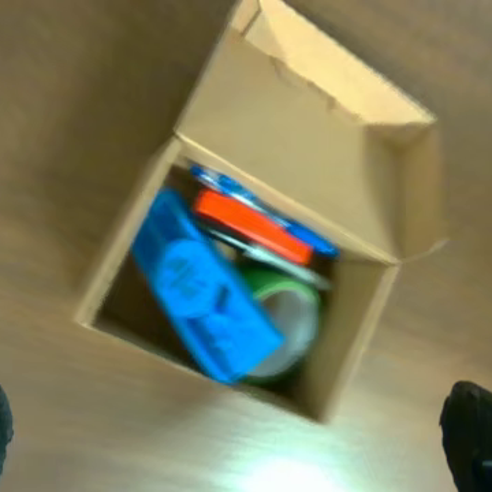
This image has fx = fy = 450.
The blue pen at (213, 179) is positioned to the gripper's left.
Measured along the approach axis, the fingertips are short of the blue pen by 23.8 cm.
